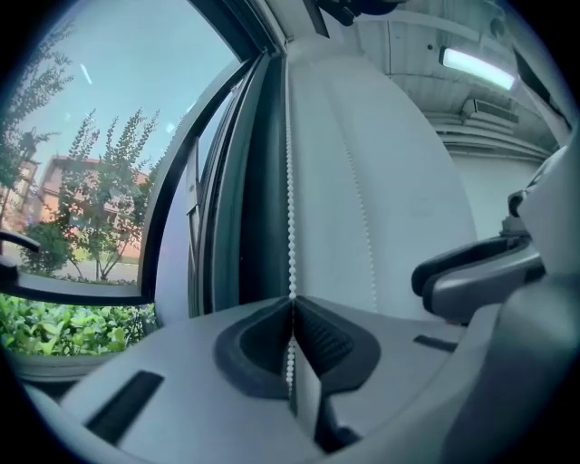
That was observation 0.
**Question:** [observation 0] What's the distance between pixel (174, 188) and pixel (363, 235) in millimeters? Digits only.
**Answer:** 335

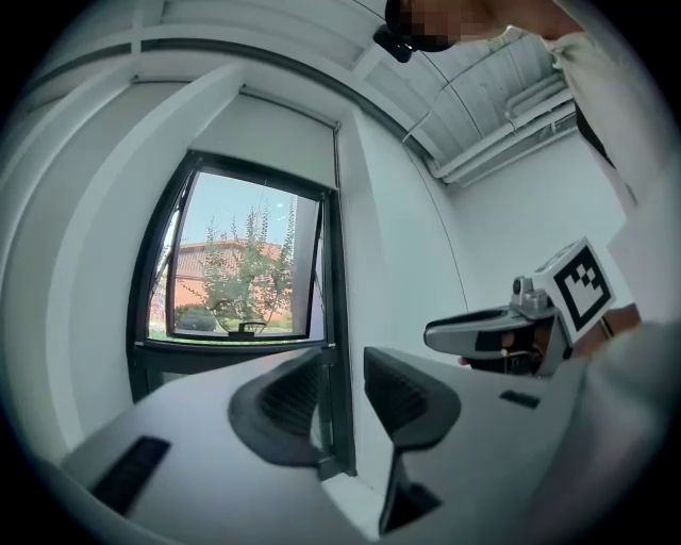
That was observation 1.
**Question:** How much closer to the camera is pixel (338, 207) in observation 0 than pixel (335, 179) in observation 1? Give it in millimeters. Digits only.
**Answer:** 650

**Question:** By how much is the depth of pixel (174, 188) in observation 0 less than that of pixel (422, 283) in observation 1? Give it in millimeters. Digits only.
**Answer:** 390

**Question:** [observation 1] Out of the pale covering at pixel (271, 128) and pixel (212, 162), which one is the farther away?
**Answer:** pale covering at pixel (271, 128)

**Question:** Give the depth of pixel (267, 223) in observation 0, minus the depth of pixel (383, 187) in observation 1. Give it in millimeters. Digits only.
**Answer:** -508

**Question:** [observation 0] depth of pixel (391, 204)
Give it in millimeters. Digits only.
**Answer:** 133

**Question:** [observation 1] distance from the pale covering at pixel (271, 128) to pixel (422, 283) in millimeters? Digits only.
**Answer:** 1079

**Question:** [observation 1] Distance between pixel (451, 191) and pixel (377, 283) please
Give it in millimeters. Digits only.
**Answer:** 1896

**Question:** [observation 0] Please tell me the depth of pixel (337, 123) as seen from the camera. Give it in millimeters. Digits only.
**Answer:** 183

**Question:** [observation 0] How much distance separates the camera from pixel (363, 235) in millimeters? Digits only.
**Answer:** 146

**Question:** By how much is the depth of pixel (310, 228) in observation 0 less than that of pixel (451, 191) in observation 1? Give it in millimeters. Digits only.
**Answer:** 1422

